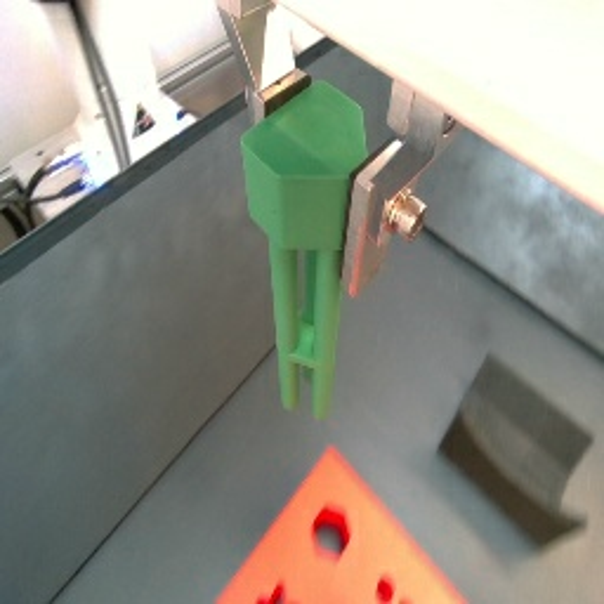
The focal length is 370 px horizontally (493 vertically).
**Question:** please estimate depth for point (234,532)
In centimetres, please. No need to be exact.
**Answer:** 38

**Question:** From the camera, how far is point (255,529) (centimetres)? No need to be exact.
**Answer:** 38

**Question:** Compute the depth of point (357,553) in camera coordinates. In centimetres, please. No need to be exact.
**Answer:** 32

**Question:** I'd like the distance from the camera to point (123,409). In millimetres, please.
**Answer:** 381

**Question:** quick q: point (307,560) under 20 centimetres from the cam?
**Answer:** No.

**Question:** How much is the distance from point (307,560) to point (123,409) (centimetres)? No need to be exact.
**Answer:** 22

